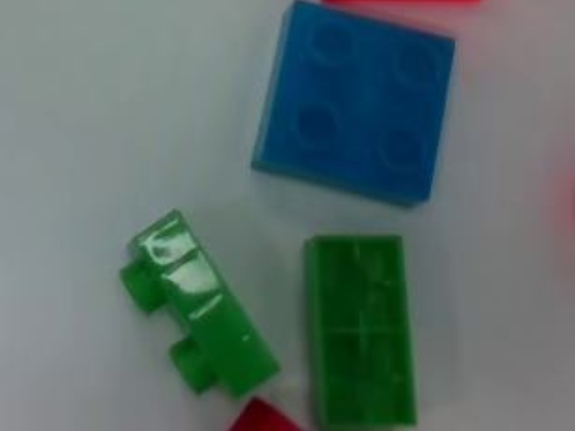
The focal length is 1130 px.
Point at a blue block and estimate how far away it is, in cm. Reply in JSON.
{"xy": [358, 83], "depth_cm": 20.5}
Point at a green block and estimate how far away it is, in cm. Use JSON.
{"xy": [171, 270], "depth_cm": 19.4}
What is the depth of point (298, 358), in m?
0.20
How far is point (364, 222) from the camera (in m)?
0.21
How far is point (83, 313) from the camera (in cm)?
20.0
